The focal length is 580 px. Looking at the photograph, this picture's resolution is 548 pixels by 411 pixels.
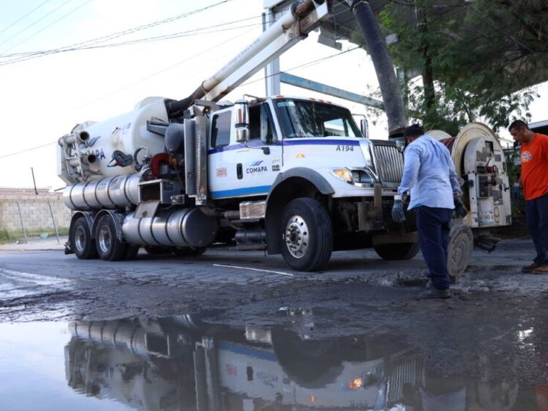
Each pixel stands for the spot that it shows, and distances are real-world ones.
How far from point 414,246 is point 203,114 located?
4323mm

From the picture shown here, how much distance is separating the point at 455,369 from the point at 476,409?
0.58 metres

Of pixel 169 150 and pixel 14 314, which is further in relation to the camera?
pixel 169 150

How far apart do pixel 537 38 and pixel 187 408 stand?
32.8ft

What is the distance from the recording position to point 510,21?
10.4 m

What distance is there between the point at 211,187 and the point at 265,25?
13.2 metres

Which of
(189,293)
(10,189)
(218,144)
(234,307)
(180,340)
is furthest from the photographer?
(10,189)

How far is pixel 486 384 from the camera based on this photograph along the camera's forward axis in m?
2.93

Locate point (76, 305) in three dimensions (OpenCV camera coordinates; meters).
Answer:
(-2.08, 1.05, 6.18)

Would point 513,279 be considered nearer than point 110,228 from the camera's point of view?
Yes

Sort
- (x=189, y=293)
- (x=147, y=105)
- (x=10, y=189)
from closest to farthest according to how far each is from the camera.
(x=189, y=293), (x=147, y=105), (x=10, y=189)

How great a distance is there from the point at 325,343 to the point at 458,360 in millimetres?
968

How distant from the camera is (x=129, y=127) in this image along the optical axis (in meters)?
12.0

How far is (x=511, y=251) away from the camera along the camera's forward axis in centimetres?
1010

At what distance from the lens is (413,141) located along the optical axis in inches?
219

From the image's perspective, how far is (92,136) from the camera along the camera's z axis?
526 inches

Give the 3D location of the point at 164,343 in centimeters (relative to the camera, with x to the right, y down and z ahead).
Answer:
(-81, 102, 430)

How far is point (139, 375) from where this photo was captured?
11.6 ft

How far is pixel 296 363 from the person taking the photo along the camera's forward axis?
3.57 m

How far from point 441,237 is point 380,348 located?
1973 mm

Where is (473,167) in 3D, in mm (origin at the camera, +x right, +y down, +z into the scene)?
(2376, -449, 6783)

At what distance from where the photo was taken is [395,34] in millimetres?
12230
